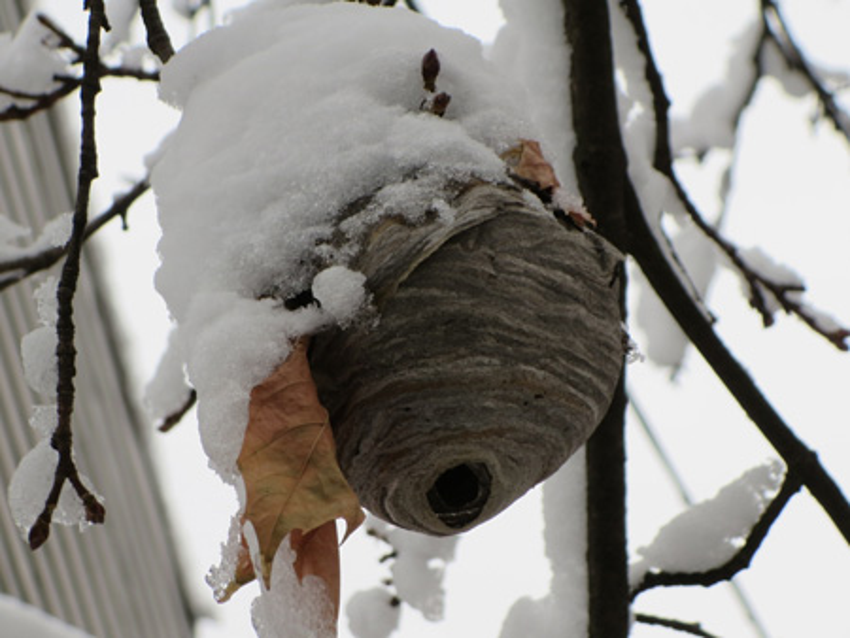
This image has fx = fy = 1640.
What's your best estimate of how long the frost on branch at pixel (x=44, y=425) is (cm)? It comes to about 18.1 cm.
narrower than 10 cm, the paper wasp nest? Nope
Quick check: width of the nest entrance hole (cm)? 4.8 cm, roughly.
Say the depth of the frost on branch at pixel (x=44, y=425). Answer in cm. Somewhere near 116.4 cm.
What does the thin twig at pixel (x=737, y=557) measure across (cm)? About 1.4 cm across.
